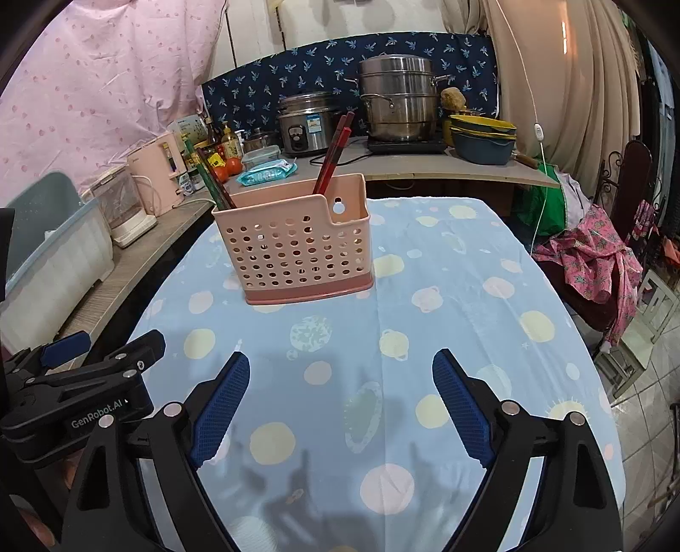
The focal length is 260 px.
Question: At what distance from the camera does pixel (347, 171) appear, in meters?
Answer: 0.716 meters

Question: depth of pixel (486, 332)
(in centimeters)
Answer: 27.4 centimeters

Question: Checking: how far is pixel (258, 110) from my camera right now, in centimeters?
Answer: 106.1 centimeters

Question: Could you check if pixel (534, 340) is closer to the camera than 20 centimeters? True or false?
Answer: false

